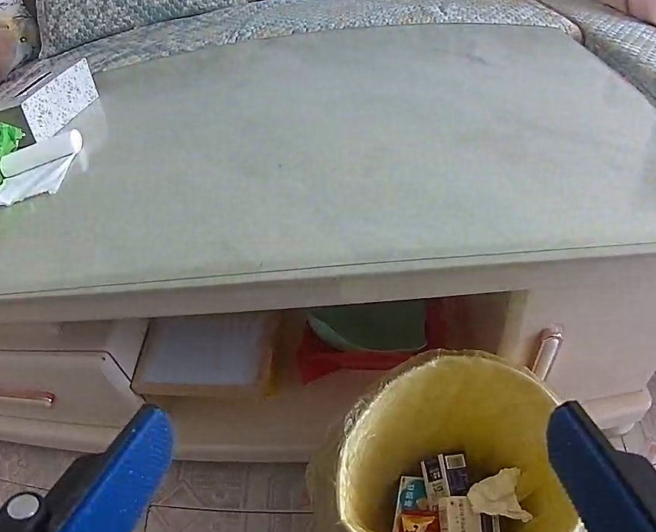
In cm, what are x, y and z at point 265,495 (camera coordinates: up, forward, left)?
(-36.5, 68.0, 10.3)

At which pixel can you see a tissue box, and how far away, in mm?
[55, 97], 661 mm

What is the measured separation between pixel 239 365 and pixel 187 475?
27.9cm

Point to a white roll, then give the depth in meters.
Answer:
[44,158], 0.584 meters

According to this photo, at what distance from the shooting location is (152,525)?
651 mm

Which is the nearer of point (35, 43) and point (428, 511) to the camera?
point (428, 511)

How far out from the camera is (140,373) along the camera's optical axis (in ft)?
2.001

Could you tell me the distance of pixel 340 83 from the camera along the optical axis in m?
0.635

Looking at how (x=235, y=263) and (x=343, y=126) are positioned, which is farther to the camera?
(x=343, y=126)

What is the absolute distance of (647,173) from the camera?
410mm

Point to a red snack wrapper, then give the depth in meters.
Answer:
(415, 529), 0.486 meters

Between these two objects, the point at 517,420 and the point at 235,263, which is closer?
the point at 235,263

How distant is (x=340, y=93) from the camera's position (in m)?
0.607

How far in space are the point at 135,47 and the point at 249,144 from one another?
1045 mm

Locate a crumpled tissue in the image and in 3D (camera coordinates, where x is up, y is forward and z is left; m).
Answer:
[499, 494], at (-0.281, 0.496, -0.206)

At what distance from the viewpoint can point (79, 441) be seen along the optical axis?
67.7 centimetres

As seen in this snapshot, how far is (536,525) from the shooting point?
441mm

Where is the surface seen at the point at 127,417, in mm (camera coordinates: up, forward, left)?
(-228, 642, 308)

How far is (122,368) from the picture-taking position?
23.04 inches

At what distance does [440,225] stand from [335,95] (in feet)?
1.007

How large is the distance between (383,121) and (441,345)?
0.318 metres
